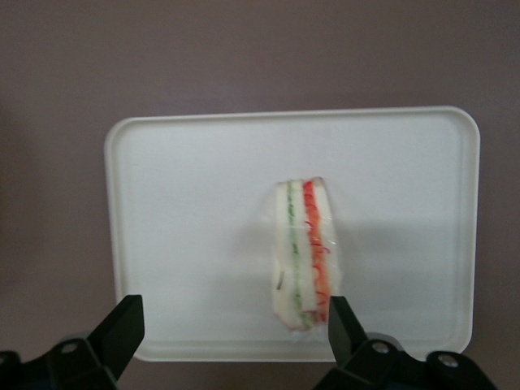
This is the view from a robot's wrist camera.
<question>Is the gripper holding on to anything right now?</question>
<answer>No, its black fingers are spread apart with nothing gripped between them.</answer>
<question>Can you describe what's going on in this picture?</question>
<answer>A white rectangular tray with rounded corners sits on a plain brownish surface. On it lies what looks like a sandwich in clear wrapping, with white bread and green and red-orange layers of filling. Two black gripper fingers reach in from the bottom of the view.</answer>
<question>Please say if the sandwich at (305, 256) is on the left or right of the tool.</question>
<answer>right</answer>
